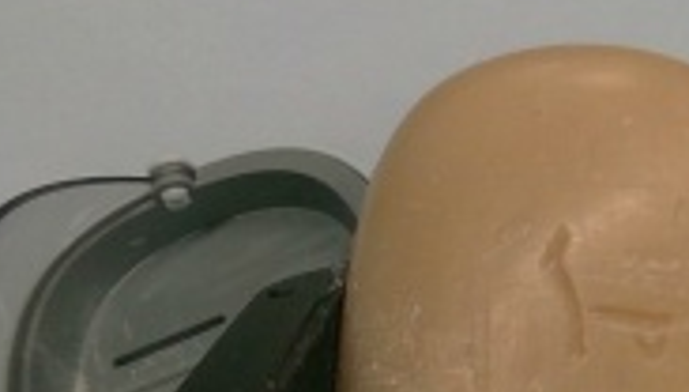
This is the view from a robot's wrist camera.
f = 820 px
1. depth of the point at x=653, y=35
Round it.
about 11 in
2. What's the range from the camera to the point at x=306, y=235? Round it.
about 7 in
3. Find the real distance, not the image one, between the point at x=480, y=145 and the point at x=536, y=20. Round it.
about 8 in
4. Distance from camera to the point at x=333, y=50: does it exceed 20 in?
no
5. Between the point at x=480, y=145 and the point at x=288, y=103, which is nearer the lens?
the point at x=480, y=145
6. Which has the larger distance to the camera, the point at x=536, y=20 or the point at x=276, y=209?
the point at x=536, y=20
